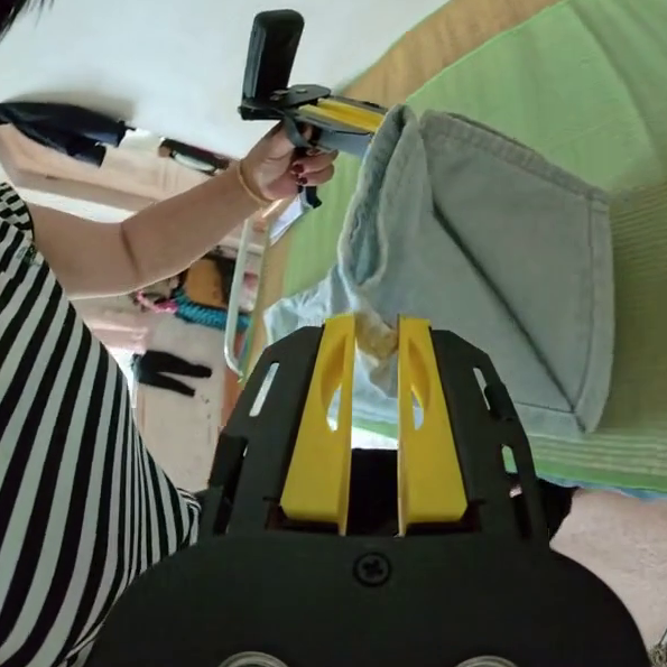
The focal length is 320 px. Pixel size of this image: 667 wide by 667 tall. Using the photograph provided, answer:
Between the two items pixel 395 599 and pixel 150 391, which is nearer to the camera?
pixel 395 599

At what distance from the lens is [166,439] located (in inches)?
110.43

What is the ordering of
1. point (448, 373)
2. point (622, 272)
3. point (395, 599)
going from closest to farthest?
point (395, 599) → point (448, 373) → point (622, 272)

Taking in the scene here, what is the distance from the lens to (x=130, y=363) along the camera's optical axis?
2756mm

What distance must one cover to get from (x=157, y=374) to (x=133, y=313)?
62.4cm

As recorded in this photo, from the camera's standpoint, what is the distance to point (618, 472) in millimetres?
182

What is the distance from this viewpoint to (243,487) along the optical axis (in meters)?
0.07

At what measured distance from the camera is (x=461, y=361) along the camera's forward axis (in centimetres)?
9.2

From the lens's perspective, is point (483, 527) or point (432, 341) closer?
point (483, 527)

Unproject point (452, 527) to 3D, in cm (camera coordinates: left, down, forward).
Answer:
(-2.4, 4.2, 5.7)

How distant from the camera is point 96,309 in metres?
2.57

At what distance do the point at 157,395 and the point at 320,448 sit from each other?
10.751ft

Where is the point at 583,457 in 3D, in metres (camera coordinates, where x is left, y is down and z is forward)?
(-0.222, 0.116, 0.215)

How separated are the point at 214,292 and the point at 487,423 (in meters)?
2.78

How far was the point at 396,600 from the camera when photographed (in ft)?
0.13

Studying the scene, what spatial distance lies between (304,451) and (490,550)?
4.6 cm

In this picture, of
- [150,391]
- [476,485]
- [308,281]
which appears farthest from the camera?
[150,391]

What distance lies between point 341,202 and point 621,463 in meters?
0.71

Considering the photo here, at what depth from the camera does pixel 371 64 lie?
2.406 ft

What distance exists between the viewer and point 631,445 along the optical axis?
178mm

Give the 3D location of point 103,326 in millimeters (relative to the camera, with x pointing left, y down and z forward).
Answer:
(2179, -54, 2587)

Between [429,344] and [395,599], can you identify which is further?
[429,344]

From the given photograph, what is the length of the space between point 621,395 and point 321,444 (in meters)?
0.28
